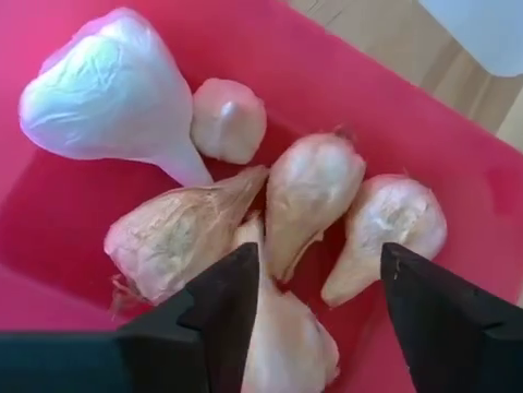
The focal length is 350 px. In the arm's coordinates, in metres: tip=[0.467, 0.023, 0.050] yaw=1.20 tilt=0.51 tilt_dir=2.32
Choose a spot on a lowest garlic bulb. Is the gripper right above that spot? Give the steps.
Lowest garlic bulb: at (269, 329)
Going straight down, the gripper lands at: (295, 255)
Error right in the picture ~ -0.013 m
Error up in the picture ~ -0.024 m
Picture right, in the arm's axes = (cos(yaw), sin(yaw)) = (cos(1.20), sin(1.20)) = (0.362, 0.932)
Picture up, in the arm's axes = (-sin(yaw), cos(yaw)) = (-0.932, 0.362)
Move = error right * picture right + error up * picture up = -0.013 * (0.362, 0.932) + (-0.024) * (-0.932, 0.362) = (0.018, -0.021) m
New position = tip + move = (0.467, 0.023) + (0.018, -0.021) = (0.485, 0.002) m
Distance to move = sqrt(0.018**2 + (-0.021)**2) = 0.028 m
Lined up (within 0.02 m)? 0.028 >= 0.02, so no
